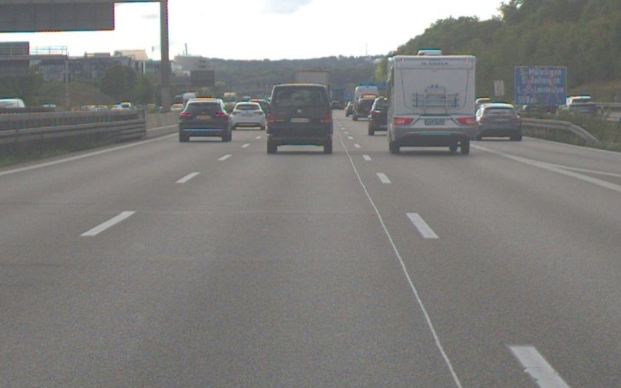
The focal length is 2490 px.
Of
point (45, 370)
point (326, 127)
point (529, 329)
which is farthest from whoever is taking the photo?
point (326, 127)

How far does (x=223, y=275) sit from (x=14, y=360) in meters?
6.30

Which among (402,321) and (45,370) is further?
(402,321)

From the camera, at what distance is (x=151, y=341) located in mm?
15355

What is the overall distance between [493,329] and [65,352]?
2976 millimetres

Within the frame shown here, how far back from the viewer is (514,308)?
698 inches

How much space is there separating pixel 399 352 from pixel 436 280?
5656mm

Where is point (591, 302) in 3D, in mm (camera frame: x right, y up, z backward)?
(2050, -787, -18138)

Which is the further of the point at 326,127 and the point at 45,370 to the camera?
the point at 326,127

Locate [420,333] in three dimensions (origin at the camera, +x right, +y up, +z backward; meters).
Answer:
(0.71, -0.89, -15.98)

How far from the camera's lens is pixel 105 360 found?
14.3 m

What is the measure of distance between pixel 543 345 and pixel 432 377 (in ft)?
5.83

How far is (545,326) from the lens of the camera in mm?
16435

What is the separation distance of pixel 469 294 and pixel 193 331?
358 cm

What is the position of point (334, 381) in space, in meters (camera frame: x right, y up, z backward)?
(0.13, -0.98, -13.18)

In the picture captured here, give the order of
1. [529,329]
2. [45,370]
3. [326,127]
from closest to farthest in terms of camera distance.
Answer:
[45,370] → [529,329] → [326,127]

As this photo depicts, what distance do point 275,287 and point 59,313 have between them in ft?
8.48

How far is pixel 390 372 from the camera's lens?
1365 cm

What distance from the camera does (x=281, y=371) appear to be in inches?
537

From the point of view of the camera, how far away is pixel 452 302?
18.1m

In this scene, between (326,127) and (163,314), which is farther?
(326,127)

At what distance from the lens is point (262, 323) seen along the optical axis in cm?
1645

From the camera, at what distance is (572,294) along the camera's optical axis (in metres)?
19.0
